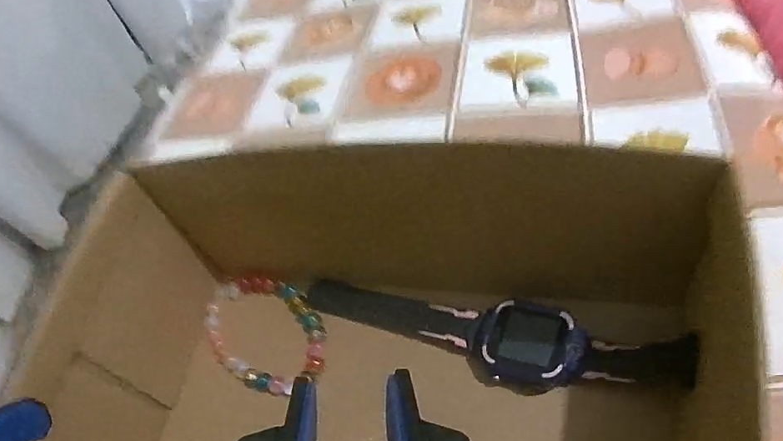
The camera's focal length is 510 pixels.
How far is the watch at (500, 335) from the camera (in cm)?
25.5
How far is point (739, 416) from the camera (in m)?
0.115
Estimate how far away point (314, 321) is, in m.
0.298
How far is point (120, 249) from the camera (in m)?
0.269
